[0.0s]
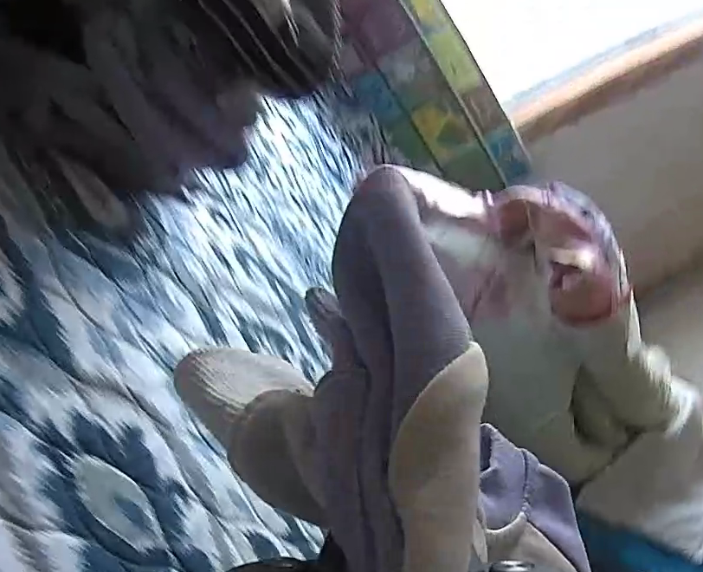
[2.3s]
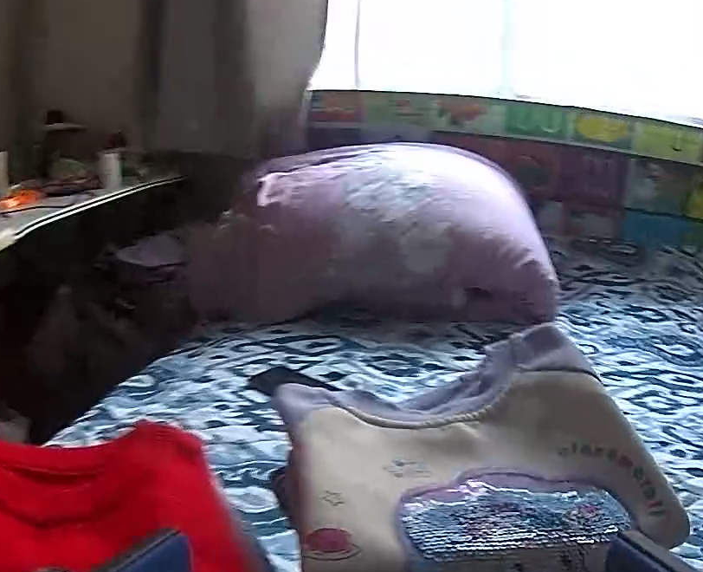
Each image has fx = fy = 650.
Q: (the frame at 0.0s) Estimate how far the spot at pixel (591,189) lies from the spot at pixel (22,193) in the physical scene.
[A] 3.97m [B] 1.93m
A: [B] 1.93m
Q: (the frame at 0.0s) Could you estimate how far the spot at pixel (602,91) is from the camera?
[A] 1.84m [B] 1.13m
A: [A] 1.84m
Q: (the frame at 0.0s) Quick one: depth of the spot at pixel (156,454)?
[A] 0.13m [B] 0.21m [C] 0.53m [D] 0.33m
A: [D] 0.33m
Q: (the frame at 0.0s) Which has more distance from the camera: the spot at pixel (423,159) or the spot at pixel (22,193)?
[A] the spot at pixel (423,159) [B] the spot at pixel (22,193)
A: [A] the spot at pixel (423,159)
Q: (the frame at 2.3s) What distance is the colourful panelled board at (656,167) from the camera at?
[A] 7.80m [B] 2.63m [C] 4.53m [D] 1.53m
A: [D] 1.53m
